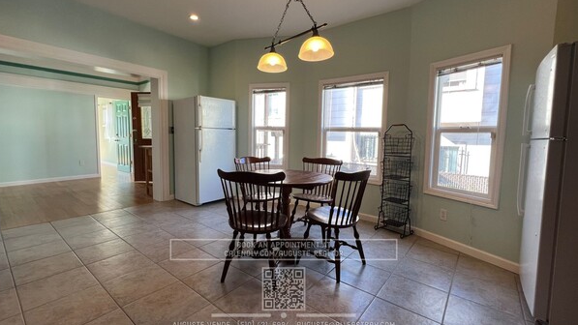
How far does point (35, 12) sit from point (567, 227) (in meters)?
5.19

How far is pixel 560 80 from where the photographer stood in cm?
151

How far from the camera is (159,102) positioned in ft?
13.6

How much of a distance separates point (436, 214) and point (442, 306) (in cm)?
131

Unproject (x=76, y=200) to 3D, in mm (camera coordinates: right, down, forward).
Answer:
(-3569, 637, 4246)

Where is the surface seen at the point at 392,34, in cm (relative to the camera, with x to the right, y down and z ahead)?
(130, -161, 321)

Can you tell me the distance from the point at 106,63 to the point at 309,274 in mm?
3792

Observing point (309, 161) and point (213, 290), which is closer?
point (213, 290)

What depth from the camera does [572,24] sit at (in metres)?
2.03

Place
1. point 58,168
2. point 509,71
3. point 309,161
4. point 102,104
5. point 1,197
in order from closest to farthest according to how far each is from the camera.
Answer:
1. point 509,71
2. point 309,161
3. point 1,197
4. point 58,168
5. point 102,104

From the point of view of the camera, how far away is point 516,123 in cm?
233

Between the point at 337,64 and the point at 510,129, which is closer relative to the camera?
the point at 510,129

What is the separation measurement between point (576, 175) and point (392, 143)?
74.3 inches

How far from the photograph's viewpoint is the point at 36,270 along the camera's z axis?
213 centimetres

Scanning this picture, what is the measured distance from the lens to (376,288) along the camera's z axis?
2.03 metres

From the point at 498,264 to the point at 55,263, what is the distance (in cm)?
402

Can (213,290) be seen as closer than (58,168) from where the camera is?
Yes

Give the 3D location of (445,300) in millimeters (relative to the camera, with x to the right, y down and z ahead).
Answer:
(1140, 1002, 1912)

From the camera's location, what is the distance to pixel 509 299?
1941 mm

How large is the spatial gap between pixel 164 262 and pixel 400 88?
3229 millimetres

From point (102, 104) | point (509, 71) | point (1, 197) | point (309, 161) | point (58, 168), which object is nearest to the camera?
point (509, 71)

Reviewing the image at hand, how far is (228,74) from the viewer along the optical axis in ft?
14.8

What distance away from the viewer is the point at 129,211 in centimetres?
376
